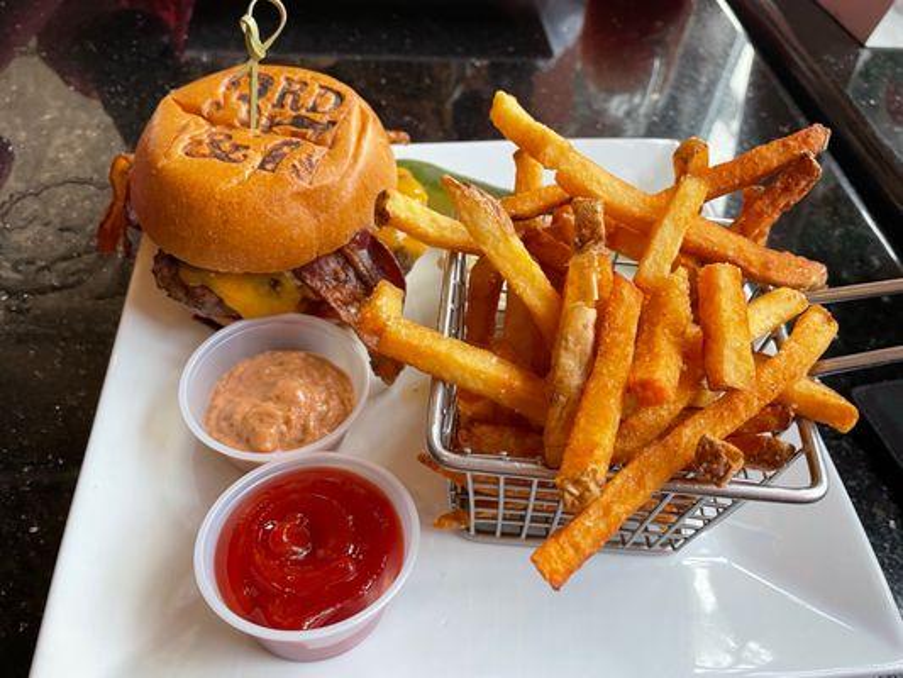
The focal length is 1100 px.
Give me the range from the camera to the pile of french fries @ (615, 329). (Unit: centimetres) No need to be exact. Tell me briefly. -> The z-distance from the camera to the pile of french fries @ (615, 329) is 29 cm.
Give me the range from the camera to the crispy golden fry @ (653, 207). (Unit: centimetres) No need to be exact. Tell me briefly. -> The z-distance from the camera to the crispy golden fry @ (653, 207) is 33 cm.
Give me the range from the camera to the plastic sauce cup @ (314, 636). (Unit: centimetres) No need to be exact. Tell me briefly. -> The z-distance from the camera to the plastic sauce cup @ (314, 636) is 31 cm.
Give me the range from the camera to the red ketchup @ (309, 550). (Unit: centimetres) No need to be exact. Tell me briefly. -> The z-distance from the camera to the red ketchup @ (309, 550) is 33 cm.
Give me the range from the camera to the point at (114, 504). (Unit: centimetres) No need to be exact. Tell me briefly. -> The z-distance from the camera to the point at (114, 504) is 36 cm.
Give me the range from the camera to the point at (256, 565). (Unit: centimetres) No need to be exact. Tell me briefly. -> The z-distance from the camera to the point at (256, 565) is 32 cm.
